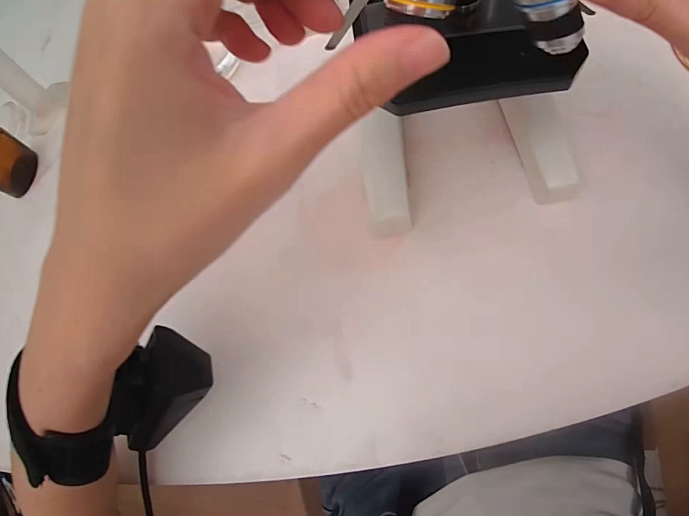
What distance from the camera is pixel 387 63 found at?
0.10 metres

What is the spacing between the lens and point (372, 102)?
0.325ft

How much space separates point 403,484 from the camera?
0.34m

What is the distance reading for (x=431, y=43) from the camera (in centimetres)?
9.4

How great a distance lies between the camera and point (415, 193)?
0.762ft

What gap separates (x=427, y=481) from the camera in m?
0.32
